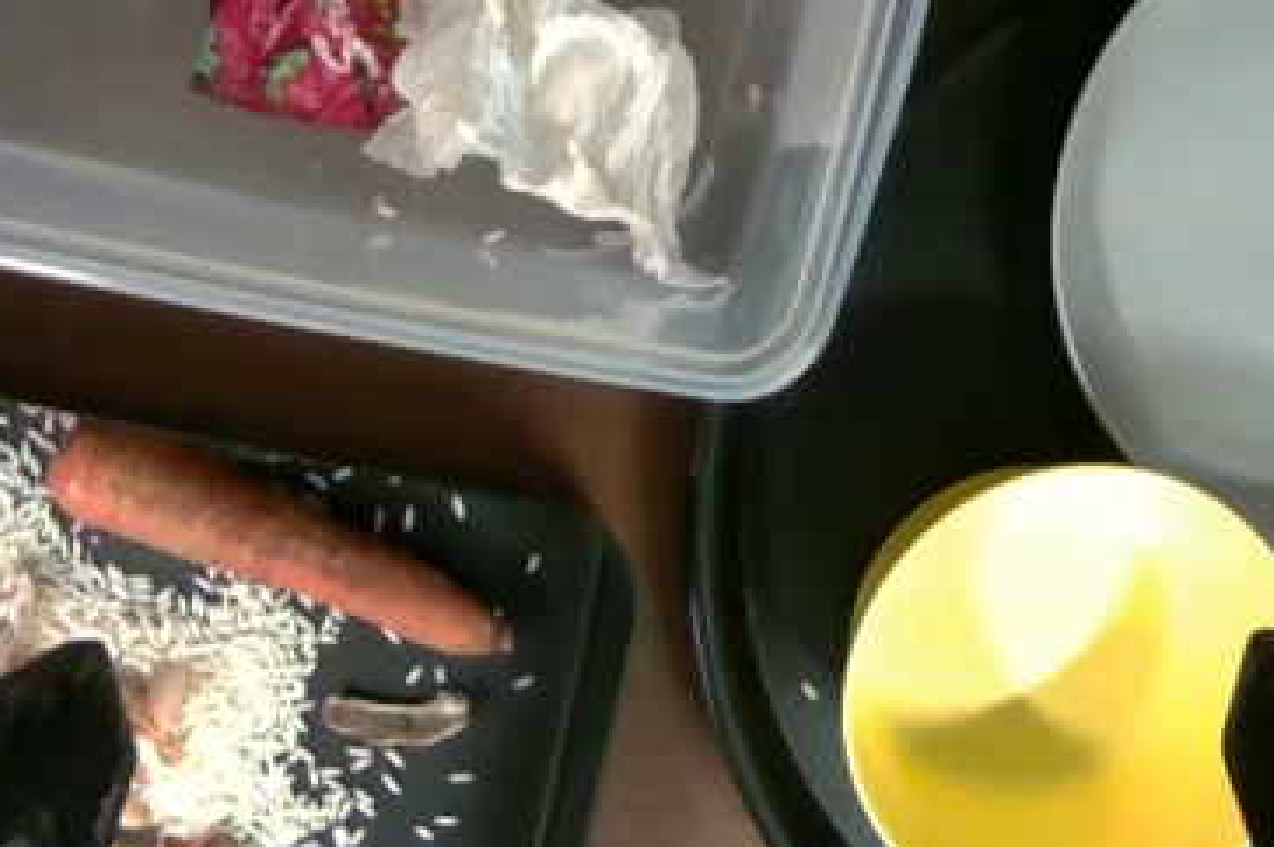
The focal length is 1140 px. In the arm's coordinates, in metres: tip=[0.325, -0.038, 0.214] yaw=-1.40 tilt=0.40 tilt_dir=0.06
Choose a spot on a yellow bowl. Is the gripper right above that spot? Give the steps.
Yellow bowl: pixel (1072, 586)
Going straight down, the gripper lands at: (646, 370)
Gap right in the picture ≈ 0.122 m
Gap up in the picture ≈ -0.062 m
Picture right, in the arm's axes = (cos(yaw), sin(yaw)) = (cos(-1.40), sin(-1.40)) = (0.170, -0.985)
Picture up, in the arm's axes = (-sin(yaw), cos(yaw)) = (0.985, 0.170)
Move = gap right × picture right + gap up × picture up = 0.122 × (0.170, -0.985) + (-0.062) × (0.985, 0.170) = (-0.040, -0.131) m
Goal = tip + move = (0.325, -0.038) + (-0.040, -0.131) = (0.285, -0.169) m
Distance to move = √((-0.040)² + (-0.131)²) = 0.137 m
Lined up (within 0.02 m)? 0.137 ≥ 0.02, so no
